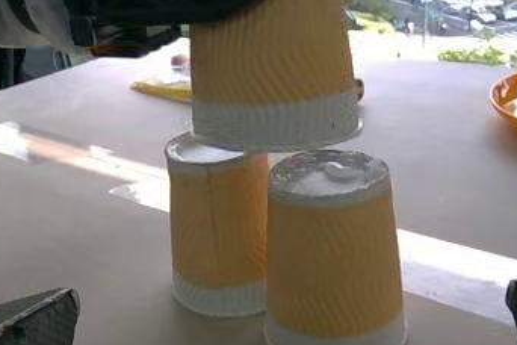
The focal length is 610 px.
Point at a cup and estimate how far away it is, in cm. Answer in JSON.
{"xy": [336, 300], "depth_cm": 26.7}
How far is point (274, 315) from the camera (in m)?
0.290
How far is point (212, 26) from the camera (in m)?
0.242
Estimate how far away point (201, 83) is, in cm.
25.8
